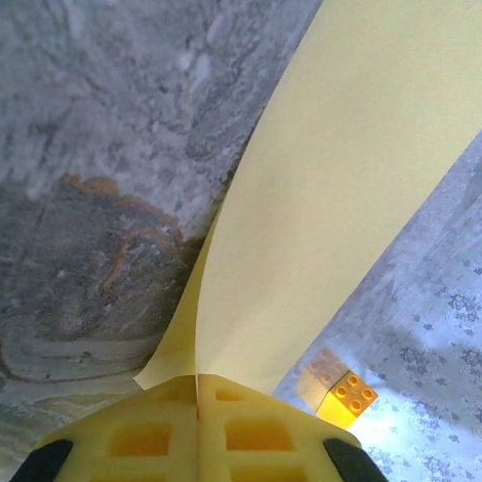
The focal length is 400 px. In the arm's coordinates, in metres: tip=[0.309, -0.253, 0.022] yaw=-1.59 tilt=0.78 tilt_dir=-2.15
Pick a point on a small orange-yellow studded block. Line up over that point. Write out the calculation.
Small orange-yellow studded block: at (347, 397)
Going straight down, the gripper lands at: (172, 370)
Error right in the picture ≈ 0.174 m
Error up in the picture ≈ -0.270 m
Picture right, in the arm's axes = (cos(yaw), sin(yaw)) = (cos(-1.59), sin(-1.59)) = (-0.019, -1.000)
Picture up, in the arm's axes = (-sin(yaw), cos(yaw)) = (1.000, -0.019)
Move = error right × picture right + error up × picture up = 0.174 × (-0.019, -1.000) + (-0.270) × (1.000, -0.019) = (-0.273, -0.169) m
Target = tip + move = (0.309, -0.253) + (-0.273, -0.169) = (0.036, -0.422) m
Distance to move = √((-0.273)² + (-0.169)²) = 0.321 m
Already lined up (within 0.02 m)? 0.321 ≥ 0.02, so no
